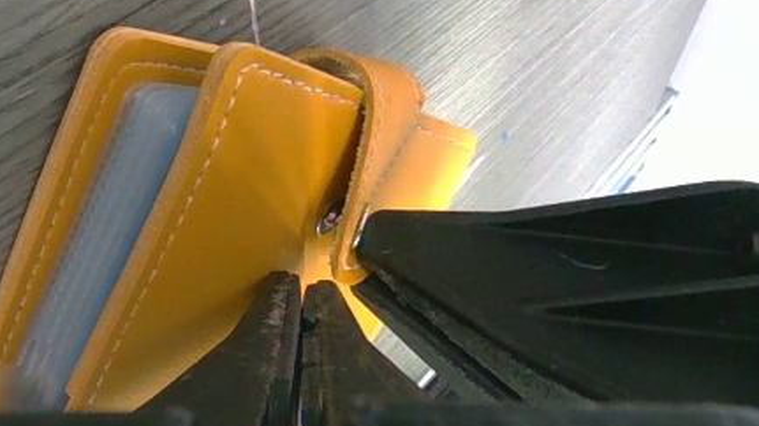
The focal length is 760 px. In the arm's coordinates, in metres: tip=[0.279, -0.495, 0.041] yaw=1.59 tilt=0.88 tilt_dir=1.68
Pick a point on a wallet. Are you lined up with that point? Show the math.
Wallet: at (233, 150)
Going straight down, the gripper lands at: (222, 232)
Offset right in the image ≈ -0.012 m
Offset up in the image ≈ 0.044 m
Image right, in the arm's axes = (cos(yaw), sin(yaw)) = (cos(1.59), sin(1.59)) = (-0.019, 1.000)
Image up, in the arm's axes = (-sin(yaw), cos(yaw)) = (-1.000, -0.019)
Move = offset right · image right + offset up · image up = -0.012 · (-0.019, 1.000) + 0.044 · (-1.000, -0.019) = (-0.044, -0.013) m
New position = tip + move = (0.279, -0.495) + (-0.044, -0.013) = (0.235, -0.508) m
Distance to move = √((-0.044)² + (-0.013)²) = 0.046 m
Lined up (within 0.02 m)? 0.046 ≥ 0.02, so no
